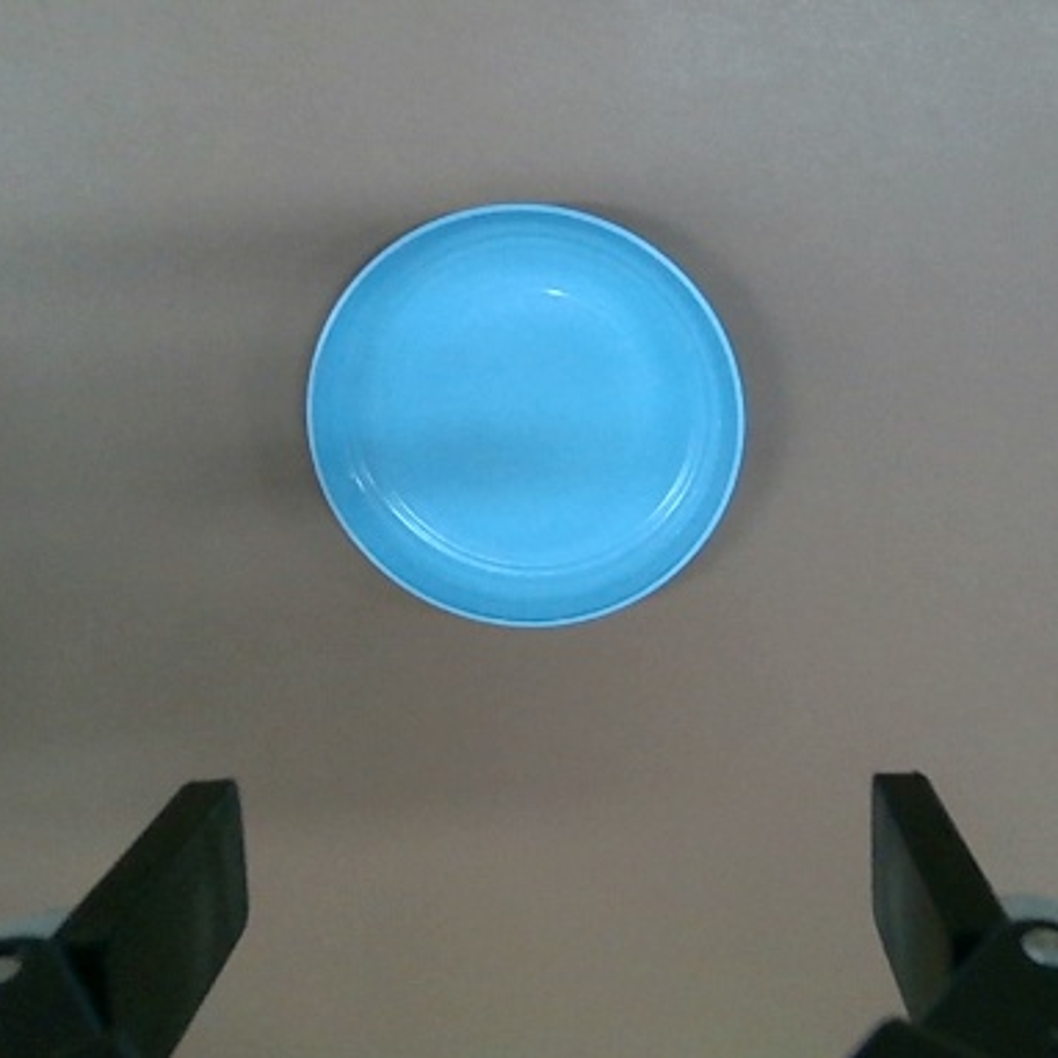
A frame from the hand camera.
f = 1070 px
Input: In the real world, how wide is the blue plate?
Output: ~20 centimeters
